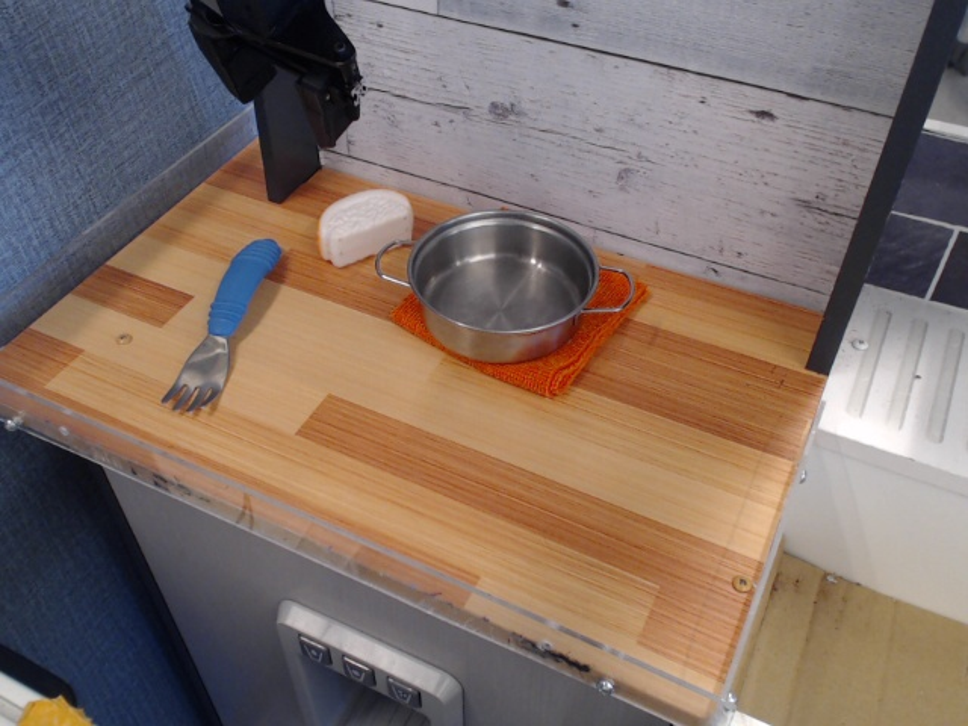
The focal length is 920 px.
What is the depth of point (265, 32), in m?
0.40
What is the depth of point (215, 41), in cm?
43.3
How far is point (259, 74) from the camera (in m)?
0.47
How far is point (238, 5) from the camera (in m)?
0.39
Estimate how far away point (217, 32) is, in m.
0.43
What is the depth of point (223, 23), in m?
0.43
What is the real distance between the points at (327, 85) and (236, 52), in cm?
7.2
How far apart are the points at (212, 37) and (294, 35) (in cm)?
5.2
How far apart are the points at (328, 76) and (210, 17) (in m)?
0.07
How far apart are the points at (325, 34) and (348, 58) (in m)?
0.02
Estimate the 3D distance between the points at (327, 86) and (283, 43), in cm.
2.6
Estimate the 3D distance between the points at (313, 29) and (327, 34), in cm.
0.7
